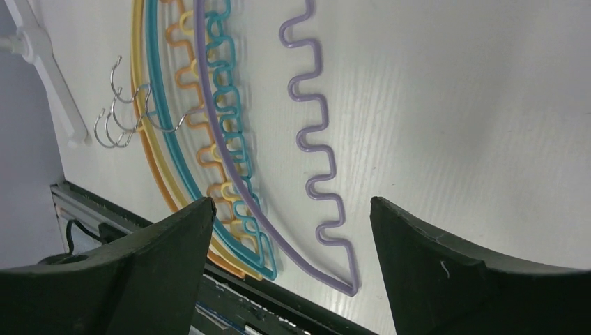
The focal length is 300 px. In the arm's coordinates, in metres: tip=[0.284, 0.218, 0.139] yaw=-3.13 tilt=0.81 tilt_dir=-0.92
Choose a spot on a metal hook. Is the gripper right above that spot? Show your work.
Metal hook: pixel (116, 90)
Going straight down, the gripper lands at: (373, 153)
Error right in the picture ~ -0.381 m
Error up in the picture ~ 0.050 m
Picture right, in the arm's axes = (cos(yaw), sin(yaw)) = (cos(-3.13), sin(-3.13)) = (-1.000, -0.012)
Picture up, in the arm's axes = (-sin(yaw), cos(yaw)) = (0.012, -1.000)
Move = error right * picture right + error up * picture up = -0.381 * (-1.000, -0.012) + 0.050 * (0.012, -1.000) = (0.382, -0.045) m
Target = tip + move = (0.284, 0.218) + (0.382, -0.045) = (0.666, 0.173) m
Length of the move = sqrt(0.382**2 + (-0.045)**2) = 0.385 m
Lined up (within 0.02 m)? 0.385 >= 0.02, so no
